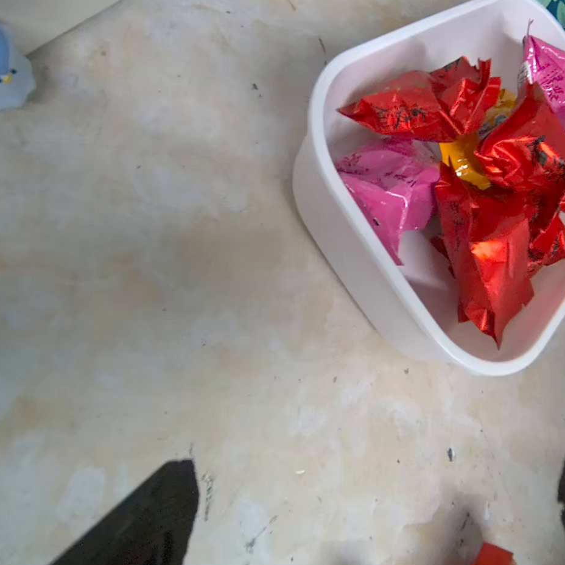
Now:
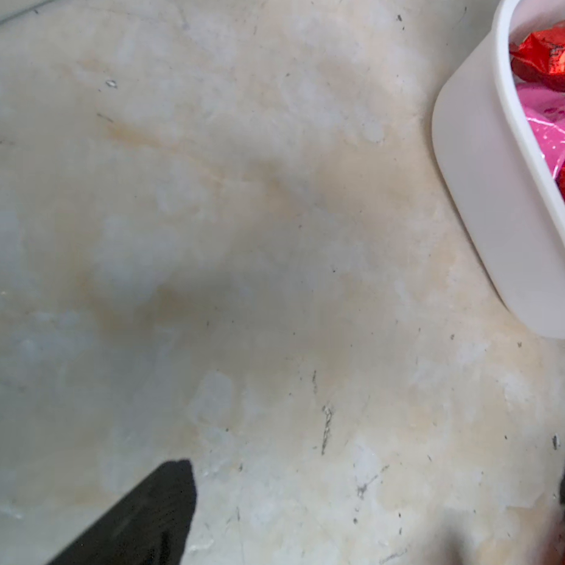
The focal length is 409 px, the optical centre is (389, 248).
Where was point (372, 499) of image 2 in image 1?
[261, 551]
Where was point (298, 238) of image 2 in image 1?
[162, 322]
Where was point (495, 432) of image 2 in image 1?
[386, 459]
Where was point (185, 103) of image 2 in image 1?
[30, 218]
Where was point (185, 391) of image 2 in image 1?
[54, 492]
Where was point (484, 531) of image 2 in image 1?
[382, 554]
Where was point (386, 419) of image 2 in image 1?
[271, 472]
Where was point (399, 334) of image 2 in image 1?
[278, 390]
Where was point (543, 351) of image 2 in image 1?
[432, 372]
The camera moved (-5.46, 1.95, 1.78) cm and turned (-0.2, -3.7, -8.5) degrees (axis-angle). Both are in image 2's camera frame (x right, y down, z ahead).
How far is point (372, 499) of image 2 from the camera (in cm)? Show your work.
Match in image 1: (261, 551)
Lens distortion: small, but non-square pixels can throw off triangulation
Depth by eye ~ 16.3 cm
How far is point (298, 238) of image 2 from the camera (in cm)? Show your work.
Match in image 1: (162, 322)
Lens distortion: small
With the camera's turn undone = (162, 322) rotated by (0.2, 3.7, 8.5) degrees = (187, 287)
Disparity in x = 187 - 298 = -111 px
Pixels from centre = 187 - 389 = -202 px
Depth = (focal length * move right - pixels from centre * move ahead) / disparity = (409 * (-5.46) - (-202) * 1.78) / (-111) = (-2233.14 - (-359.56)) / (-111) = -1873.58 / (-111) = 16.9 cm
